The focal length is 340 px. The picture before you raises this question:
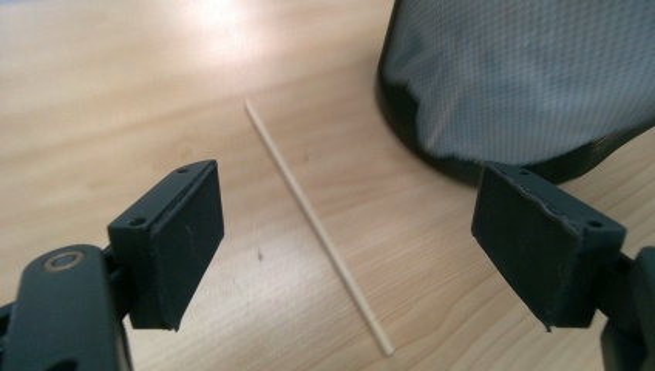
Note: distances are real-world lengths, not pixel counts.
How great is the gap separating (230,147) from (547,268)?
207 millimetres

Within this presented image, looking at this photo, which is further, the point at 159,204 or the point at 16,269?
the point at 16,269

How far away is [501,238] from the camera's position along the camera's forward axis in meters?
0.094

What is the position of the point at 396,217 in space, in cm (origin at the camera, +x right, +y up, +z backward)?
(4.7, -2.2, -23.1)

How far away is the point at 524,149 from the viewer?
0.697ft

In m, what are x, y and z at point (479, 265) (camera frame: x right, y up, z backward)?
(0.101, -0.053, -0.222)

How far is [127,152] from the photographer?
225mm

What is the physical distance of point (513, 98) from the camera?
7.33 inches

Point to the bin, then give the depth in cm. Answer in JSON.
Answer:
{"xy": [524, 76], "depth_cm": 17.6}

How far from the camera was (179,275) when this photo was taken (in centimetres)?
8.0

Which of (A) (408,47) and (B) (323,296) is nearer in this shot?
(B) (323,296)

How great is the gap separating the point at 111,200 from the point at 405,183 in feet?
0.640

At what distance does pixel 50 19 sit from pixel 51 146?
13.4 centimetres

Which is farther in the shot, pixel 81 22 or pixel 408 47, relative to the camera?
pixel 81 22

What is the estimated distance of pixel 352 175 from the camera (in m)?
0.242

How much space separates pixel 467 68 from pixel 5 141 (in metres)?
0.293

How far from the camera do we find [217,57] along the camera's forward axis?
281 mm

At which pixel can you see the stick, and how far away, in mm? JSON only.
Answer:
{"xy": [314, 221], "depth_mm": 220}

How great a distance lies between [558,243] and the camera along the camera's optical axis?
7.4 centimetres
